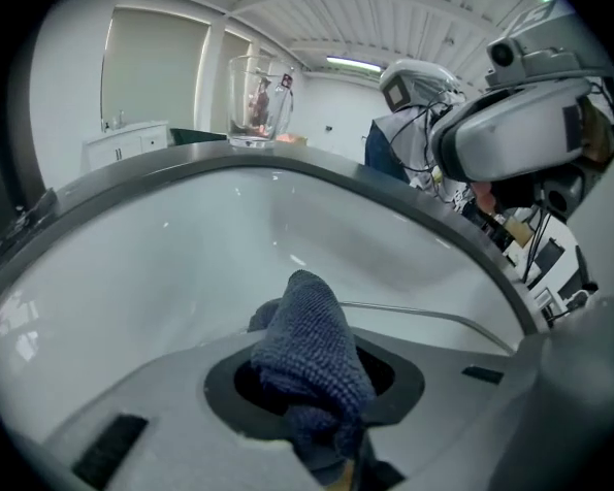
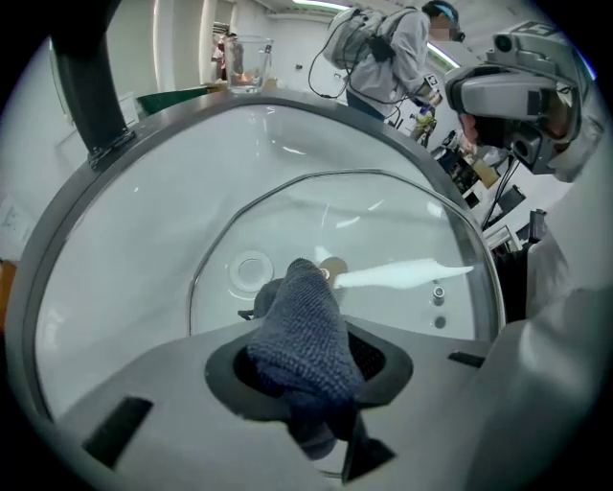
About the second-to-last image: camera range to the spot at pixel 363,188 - 14 centimeters
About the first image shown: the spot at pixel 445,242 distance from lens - 13 centimeters
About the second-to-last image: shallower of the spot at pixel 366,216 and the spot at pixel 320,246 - the spot at pixel 366,216
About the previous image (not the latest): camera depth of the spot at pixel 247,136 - 15 centimeters
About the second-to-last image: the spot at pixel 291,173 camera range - 15 centimeters
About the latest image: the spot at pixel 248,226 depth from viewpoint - 19 centimeters
